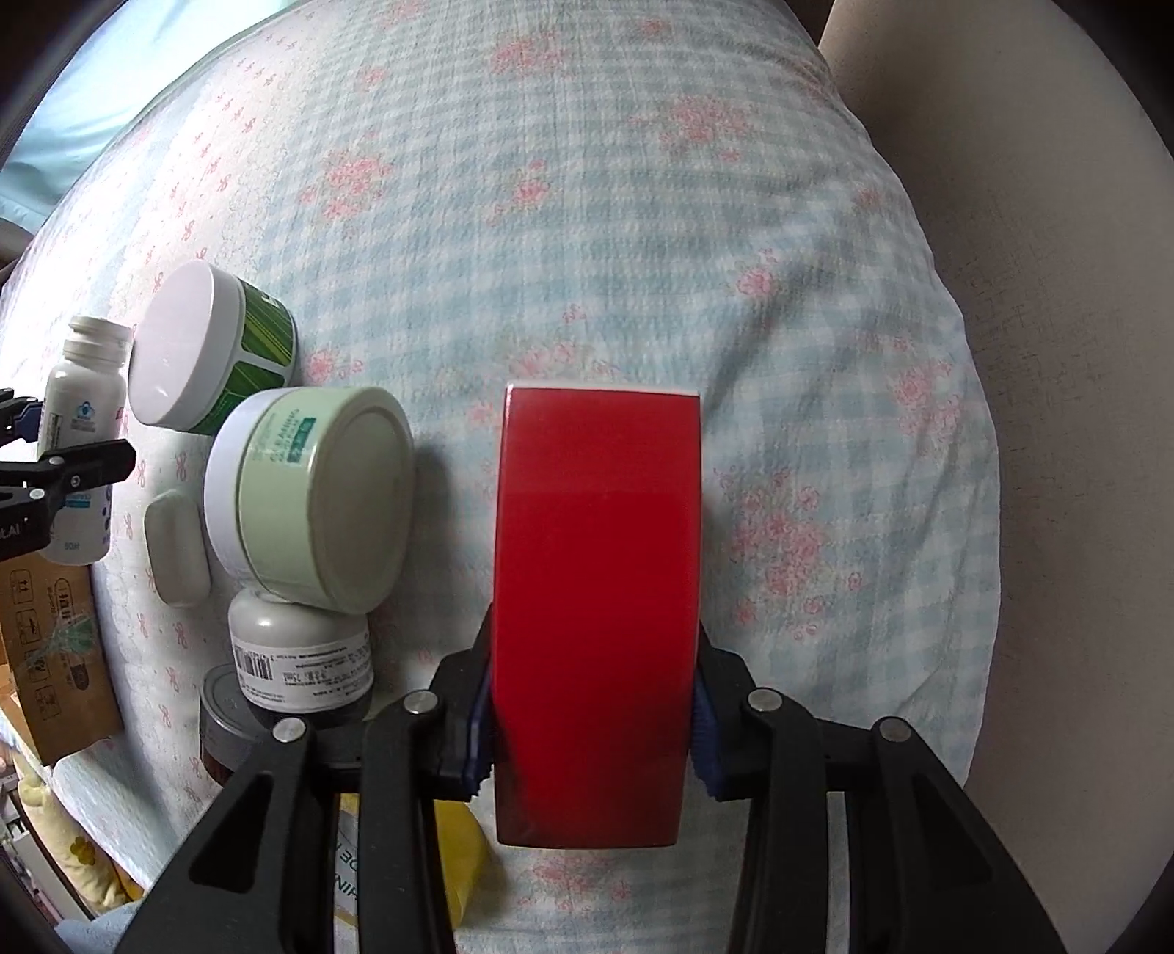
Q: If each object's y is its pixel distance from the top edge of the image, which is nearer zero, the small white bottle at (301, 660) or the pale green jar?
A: the pale green jar
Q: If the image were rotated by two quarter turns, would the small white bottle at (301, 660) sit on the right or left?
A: right
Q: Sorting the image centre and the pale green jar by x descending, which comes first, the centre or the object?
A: the centre
